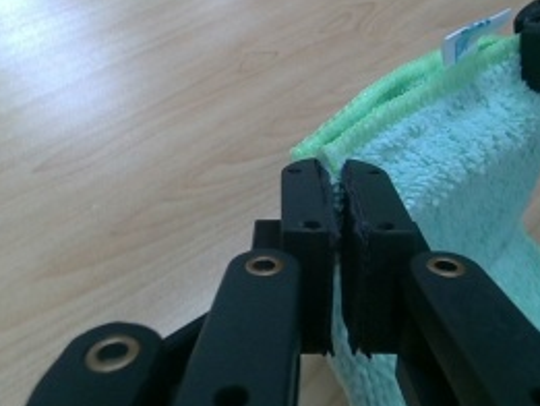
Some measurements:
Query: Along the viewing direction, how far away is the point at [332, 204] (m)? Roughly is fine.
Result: approximately 0.09 m
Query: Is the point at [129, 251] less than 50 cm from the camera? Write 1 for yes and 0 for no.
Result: 1
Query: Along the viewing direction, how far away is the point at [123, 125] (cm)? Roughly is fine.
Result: approximately 24 cm
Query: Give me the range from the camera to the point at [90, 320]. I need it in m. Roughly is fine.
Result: approximately 0.18 m
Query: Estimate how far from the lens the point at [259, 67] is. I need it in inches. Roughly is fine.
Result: approximately 11 in
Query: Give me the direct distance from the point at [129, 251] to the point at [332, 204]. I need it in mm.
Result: approximately 130 mm
